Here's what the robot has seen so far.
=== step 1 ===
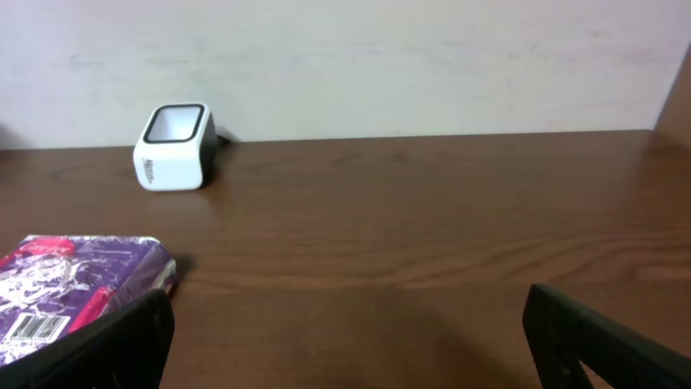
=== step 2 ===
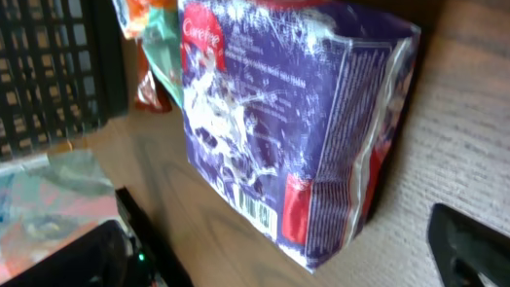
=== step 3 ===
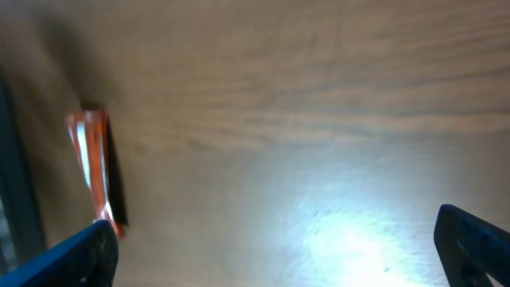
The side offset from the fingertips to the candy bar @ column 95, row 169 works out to 21.0 cm left.
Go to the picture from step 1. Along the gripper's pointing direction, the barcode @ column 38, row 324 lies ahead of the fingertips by 9.7 cm.
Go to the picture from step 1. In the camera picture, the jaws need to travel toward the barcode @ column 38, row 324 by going down.
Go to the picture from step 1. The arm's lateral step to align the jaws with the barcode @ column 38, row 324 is 19.9 cm left.
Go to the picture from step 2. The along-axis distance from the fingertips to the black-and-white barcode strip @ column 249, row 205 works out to 6.0 cm.
